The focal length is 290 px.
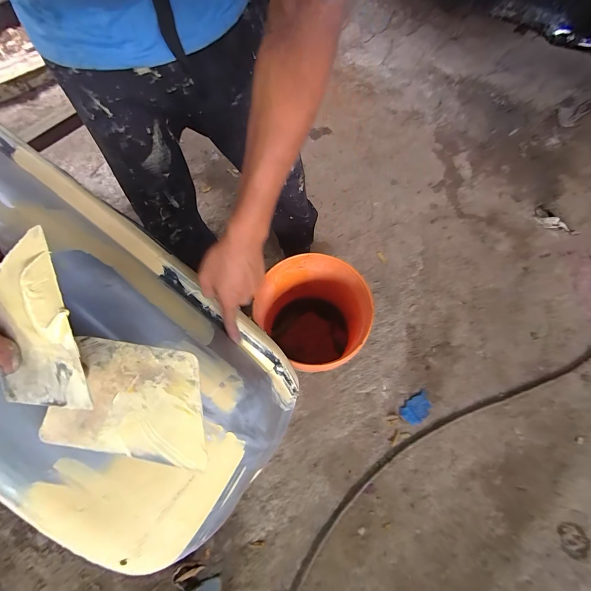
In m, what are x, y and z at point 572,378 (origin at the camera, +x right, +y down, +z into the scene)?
(0.963, 0.290, 1.018)

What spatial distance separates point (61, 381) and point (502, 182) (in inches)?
66.52

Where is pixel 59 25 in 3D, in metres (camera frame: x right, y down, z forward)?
(-0.316, -0.363, 0.392)

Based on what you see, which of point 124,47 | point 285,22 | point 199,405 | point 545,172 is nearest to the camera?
point 199,405

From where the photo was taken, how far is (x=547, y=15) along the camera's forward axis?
3.488 feet

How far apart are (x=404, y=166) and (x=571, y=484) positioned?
50.62 inches

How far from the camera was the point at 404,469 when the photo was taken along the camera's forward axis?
3.091ft

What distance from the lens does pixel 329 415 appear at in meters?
0.96

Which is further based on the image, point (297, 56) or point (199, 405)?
point (297, 56)

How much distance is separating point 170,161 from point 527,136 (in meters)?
1.66

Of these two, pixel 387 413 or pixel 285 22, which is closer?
pixel 285 22

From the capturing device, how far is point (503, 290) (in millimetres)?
1131

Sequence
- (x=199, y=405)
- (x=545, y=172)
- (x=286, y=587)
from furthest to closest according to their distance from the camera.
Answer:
(x=545, y=172)
(x=286, y=587)
(x=199, y=405)

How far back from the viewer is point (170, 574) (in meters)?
0.82

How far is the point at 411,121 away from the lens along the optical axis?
139.9 centimetres

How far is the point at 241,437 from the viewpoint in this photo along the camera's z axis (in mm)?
362

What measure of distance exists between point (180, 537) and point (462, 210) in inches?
55.83

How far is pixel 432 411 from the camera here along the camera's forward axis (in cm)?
100.2

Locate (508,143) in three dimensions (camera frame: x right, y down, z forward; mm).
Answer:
(1048, -747, 1435)

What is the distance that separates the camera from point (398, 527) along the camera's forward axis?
2.896ft

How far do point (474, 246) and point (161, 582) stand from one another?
1556 millimetres

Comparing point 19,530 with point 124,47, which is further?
point 19,530

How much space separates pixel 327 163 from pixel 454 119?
0.68 meters
